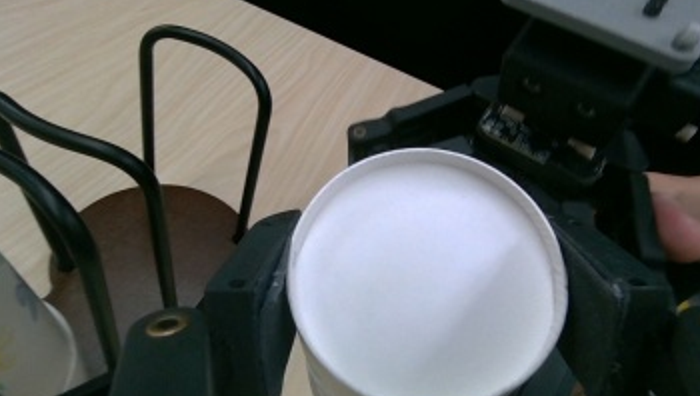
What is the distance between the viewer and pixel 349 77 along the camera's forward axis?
47.0cm

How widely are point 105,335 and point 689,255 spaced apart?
9.16 inches

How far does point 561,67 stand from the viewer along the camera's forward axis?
0.459 ft

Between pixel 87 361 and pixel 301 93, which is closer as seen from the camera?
pixel 87 361

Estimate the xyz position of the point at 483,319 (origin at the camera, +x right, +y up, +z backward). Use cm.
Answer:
(2.2, -2.0, -6.9)

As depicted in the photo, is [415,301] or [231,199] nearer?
[415,301]

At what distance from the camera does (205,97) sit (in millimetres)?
385

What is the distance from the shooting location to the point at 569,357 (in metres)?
0.079

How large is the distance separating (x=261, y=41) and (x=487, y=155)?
370mm

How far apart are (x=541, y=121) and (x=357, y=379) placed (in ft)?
0.424

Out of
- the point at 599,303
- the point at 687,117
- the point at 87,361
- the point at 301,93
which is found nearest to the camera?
the point at 599,303

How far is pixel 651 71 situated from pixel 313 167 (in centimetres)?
26.1

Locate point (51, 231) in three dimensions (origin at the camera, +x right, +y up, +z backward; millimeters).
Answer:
(-143, -16, -215)

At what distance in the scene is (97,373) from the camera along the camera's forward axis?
20.7 centimetres

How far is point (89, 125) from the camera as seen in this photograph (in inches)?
12.92

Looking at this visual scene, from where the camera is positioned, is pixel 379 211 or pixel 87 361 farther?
pixel 87 361

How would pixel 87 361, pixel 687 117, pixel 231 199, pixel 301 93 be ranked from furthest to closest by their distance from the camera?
pixel 301 93 → pixel 231 199 → pixel 87 361 → pixel 687 117

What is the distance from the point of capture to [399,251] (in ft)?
0.248

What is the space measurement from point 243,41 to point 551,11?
390 millimetres

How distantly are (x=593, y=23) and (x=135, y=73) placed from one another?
366mm

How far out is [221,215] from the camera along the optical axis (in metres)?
0.288

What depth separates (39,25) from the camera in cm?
39.1

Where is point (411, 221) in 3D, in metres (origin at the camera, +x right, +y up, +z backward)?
(0.011, -0.004, -0.078)
